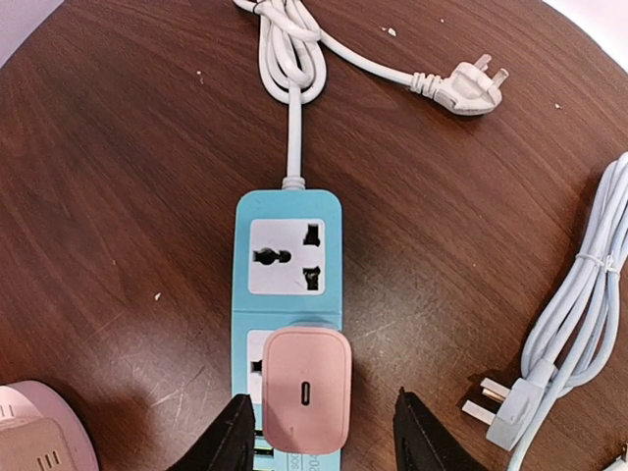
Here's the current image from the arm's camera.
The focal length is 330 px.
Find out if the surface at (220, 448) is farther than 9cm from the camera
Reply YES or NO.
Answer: NO
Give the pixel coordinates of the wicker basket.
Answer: Not in view
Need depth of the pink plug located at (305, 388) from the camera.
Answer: 9.4cm
